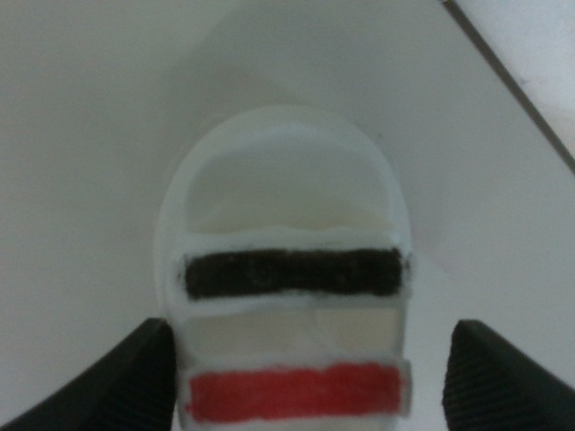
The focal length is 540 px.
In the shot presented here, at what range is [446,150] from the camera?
146mm

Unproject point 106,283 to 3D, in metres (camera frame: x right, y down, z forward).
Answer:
(-0.050, 0.019, 0.149)

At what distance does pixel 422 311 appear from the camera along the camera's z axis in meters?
0.159

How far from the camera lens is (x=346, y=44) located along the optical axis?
0.447ft

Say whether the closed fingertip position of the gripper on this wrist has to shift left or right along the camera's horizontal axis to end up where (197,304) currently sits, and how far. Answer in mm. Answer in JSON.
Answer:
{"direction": "left", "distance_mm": 24}

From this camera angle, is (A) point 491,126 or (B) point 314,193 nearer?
(B) point 314,193

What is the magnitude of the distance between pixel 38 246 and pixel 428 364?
0.382 ft

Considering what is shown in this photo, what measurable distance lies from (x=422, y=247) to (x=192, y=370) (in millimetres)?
75

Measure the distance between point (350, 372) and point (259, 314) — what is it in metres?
0.021

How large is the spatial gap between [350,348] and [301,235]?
0.025 metres

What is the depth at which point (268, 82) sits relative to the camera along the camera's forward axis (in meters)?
0.137

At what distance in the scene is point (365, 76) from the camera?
0.139 meters

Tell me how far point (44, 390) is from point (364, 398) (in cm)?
10.0

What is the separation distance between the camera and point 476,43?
141 mm

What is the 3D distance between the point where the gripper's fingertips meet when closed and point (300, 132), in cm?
5.1

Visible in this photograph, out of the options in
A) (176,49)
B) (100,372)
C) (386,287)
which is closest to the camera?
(100,372)

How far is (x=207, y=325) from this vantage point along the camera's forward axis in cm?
11.0

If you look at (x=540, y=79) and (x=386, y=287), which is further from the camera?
(x=540, y=79)

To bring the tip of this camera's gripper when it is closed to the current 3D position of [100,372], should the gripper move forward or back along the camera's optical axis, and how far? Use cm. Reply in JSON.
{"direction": "back", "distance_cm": 2.9}

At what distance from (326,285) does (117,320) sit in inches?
2.82

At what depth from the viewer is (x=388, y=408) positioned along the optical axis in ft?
0.360

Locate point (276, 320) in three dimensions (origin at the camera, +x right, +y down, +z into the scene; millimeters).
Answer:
(-2, 21, 110)

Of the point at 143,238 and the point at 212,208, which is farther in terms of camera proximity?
the point at 143,238

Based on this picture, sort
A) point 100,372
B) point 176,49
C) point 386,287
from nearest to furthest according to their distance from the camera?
point 100,372, point 386,287, point 176,49

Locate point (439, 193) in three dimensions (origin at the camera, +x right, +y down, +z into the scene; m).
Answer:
(0.042, -0.006, 0.149)

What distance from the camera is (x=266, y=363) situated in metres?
0.108

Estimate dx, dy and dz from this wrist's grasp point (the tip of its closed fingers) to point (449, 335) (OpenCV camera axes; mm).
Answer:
(42, 5, 43)
